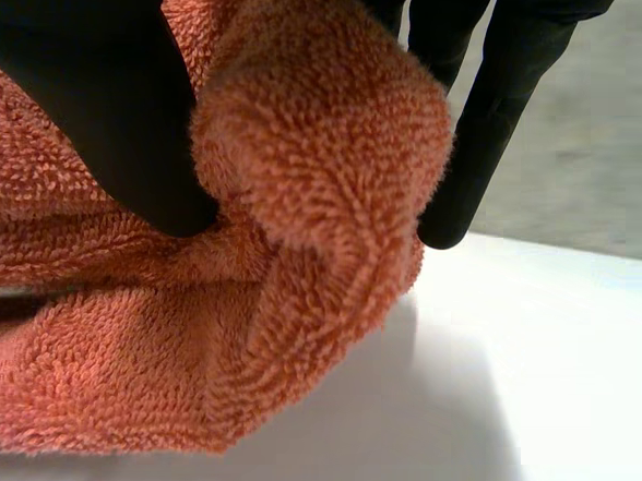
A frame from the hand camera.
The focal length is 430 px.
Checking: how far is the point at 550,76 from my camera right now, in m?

0.486 m

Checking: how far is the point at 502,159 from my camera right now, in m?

0.523 m

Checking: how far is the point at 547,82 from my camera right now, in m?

0.489 m

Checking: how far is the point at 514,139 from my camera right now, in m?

0.513 m

